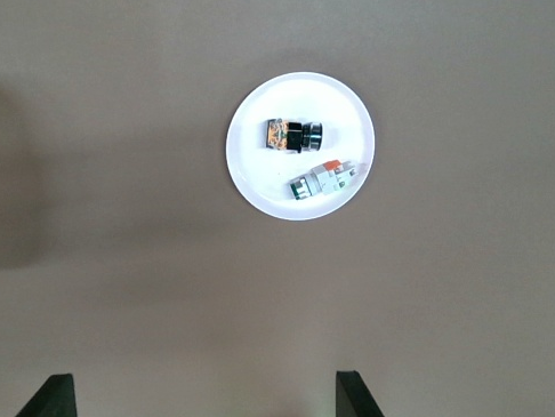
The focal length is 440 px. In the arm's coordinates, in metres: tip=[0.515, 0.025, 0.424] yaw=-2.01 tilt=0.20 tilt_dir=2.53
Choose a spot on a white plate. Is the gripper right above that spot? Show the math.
White plate: pixel (248, 167)
Spot straight below the gripper: (233, 164)
Error right in the picture: about 0.019 m
Error up in the picture: about -0.005 m
Picture right, in the arm's axes = (cos(yaw), sin(yaw)) = (cos(-2.01), sin(-2.01)) = (-0.425, -0.905)
Picture up, in the arm's axes = (-sin(yaw), cos(yaw)) = (0.905, -0.425)
Move = error right * picture right + error up * picture up = 0.019 * (-0.425, -0.905) + (-0.005) * (0.905, -0.425) = (-0.013, -0.015) m
Goal = tip + move = (0.515, 0.025) + (-0.013, -0.015) = (0.502, 0.010) m
Distance to move = sqrt((-0.013)^2 + (-0.015)^2) = 0.01985 m
Lined up (within 0.02 m)? 0.01985 < 0.02, so yes
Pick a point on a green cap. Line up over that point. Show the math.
Green cap: pixel (323, 181)
Spot straight below the gripper: (233, 164)
Error right in the picture: about 0.113 m
Error up in the picture: about -0.019 m
Picture right, in the arm's axes = (cos(yaw), sin(yaw)) = (cos(-2.01), sin(-2.01)) = (-0.425, -0.905)
Picture up, in the arm's axes = (-sin(yaw), cos(yaw)) = (0.905, -0.425)
Move = error right * picture right + error up * picture up = 0.113 * (-0.425, -0.905) + (-0.019) * (0.905, -0.425) = (-0.065, -0.094) m
Goal = tip + move = (0.515, 0.025) + (-0.065, -0.094) = (0.450, -0.069) m
Distance to move = sqrt((-0.065)^2 + (-0.094)^2) = 0.114 m
Lined up before the move (within 0.02 m)? 0.114 >= 0.02, so no
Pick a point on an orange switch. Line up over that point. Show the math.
Orange switch: pixel (291, 136)
Spot straight below the gripper: (233, 164)
Error right in the picture: about 0.070 m
Error up in the picture: about 0.037 m
Picture right, in the arm's axes = (cos(yaw), sin(yaw)) = (cos(-2.01), sin(-2.01)) = (-0.425, -0.905)
Picture up, in the arm's axes = (-sin(yaw), cos(yaw)) = (0.905, -0.425)
Move = error right * picture right + error up * picture up = 0.070 * (-0.425, -0.905) + 0.037 * (0.905, -0.425) = (0.004, -0.079) m
Goal = tip + move = (0.515, 0.025) + (0.004, -0.079) = (0.519, -0.054) m
Distance to move = sqrt(0.004^2 + (-0.079)^2) = 0.079 m
Lined up before the move (within 0.02 m)? 0.079 >= 0.02, so no
